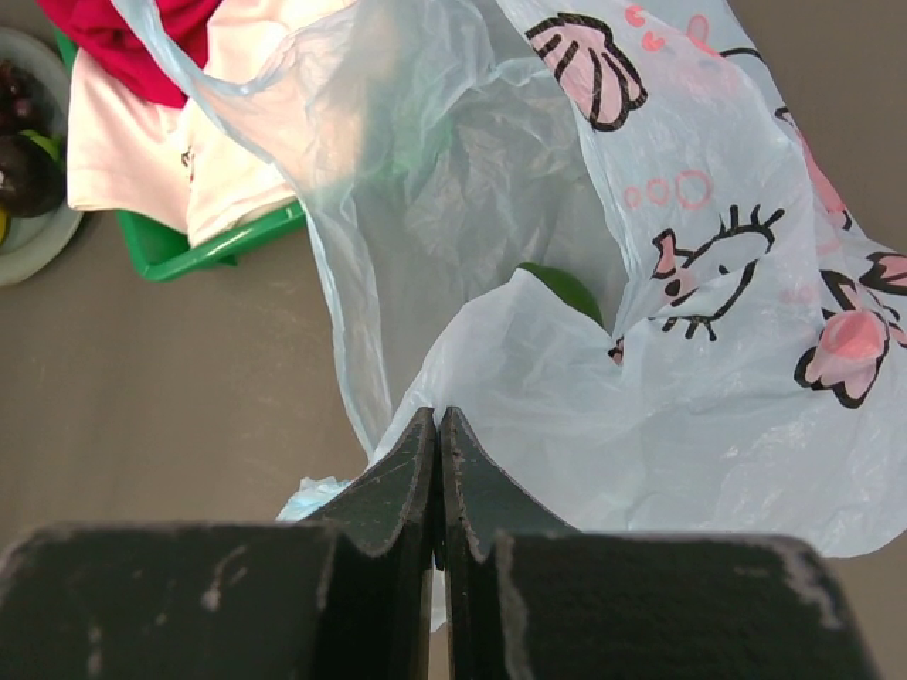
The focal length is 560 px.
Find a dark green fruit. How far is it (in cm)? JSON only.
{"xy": [33, 180], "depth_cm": 42.4}
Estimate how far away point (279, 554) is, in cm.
3.2
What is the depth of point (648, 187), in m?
0.207
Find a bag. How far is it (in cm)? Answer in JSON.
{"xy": [612, 142], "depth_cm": 20.8}
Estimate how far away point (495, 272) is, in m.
0.393
